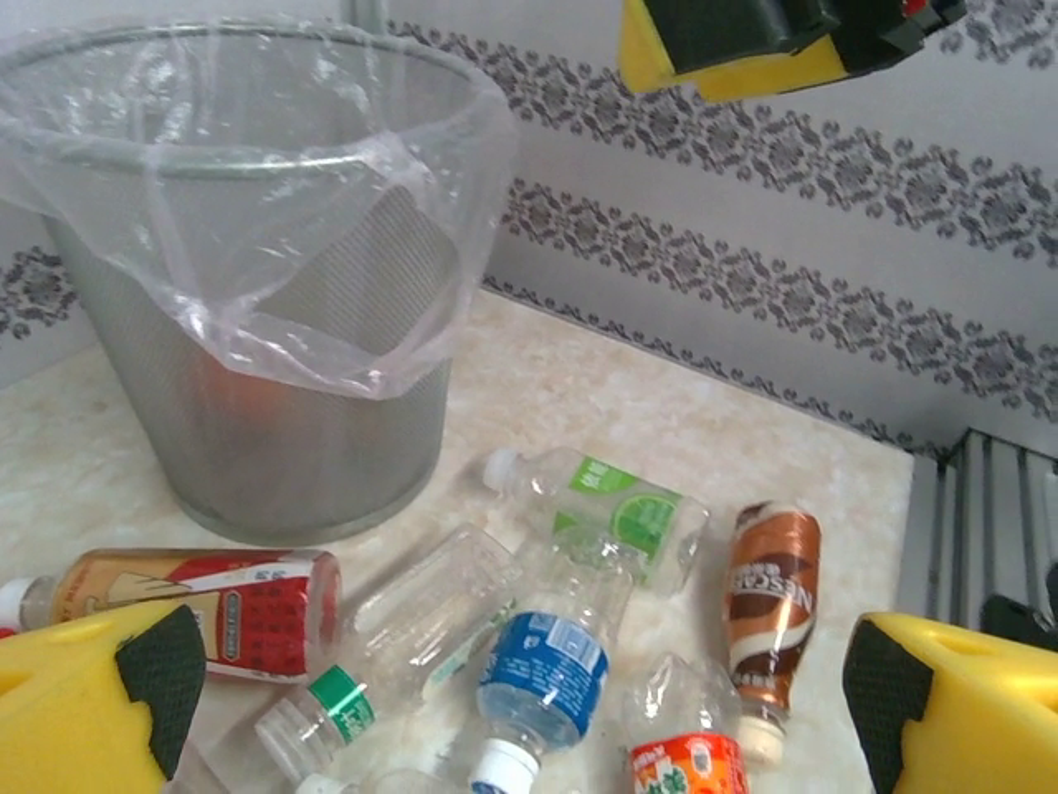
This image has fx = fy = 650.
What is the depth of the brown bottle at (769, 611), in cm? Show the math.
True size ~ 16.1 cm
Opposite edges: (758, 762), (778, 503)
Size in pixels = sqrt((778 - 758)**2 + (762 - 503)**2) = 260 px
Depth = focal length * true size / size in pixels = 650 * 16.1 / 260 = 40.3 cm
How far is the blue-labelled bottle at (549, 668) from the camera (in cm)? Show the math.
True size ~ 6.2 cm
Opposite edges: (494, 647), (602, 688)
Size in pixels = sqrt((602 - 494)**2 + (688 - 647)**2) = 116 px
Depth = focal length * true size / size in pixels = 650 * 6.2 / 116 = 34.7 cm
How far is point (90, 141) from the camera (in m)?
0.255
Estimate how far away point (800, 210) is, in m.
0.603
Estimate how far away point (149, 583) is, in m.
0.345
